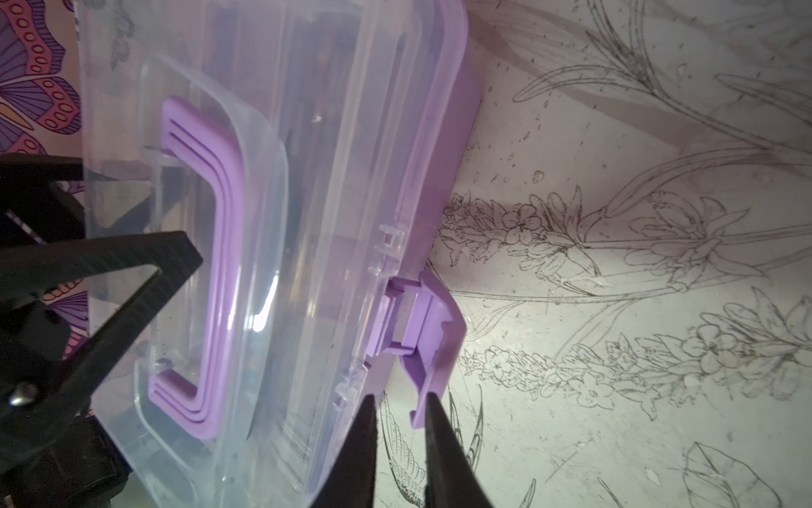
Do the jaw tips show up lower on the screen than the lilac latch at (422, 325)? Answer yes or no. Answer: Yes.
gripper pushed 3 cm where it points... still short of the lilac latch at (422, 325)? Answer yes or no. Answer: Yes.
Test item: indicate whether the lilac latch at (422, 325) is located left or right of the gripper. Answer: Right.
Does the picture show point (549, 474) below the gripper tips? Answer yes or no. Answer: Yes.
